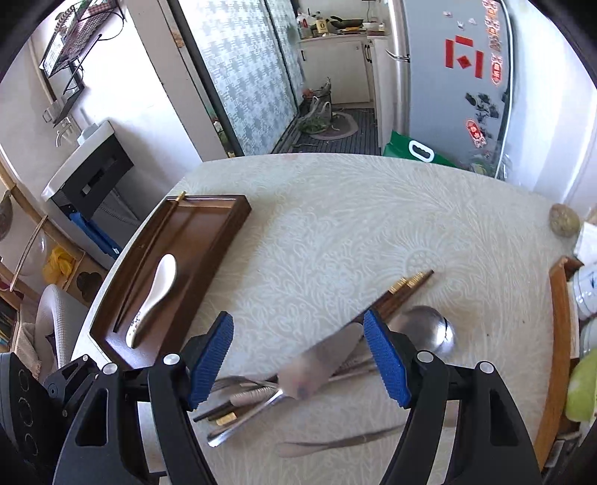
pixel [307, 76]/pixel [353, 335] farther from lens = pixel [307, 76]
pixel [474, 150] observed depth (cm) = 59.0
pixel [258, 212] vs pixel [305, 87] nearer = pixel [258, 212]
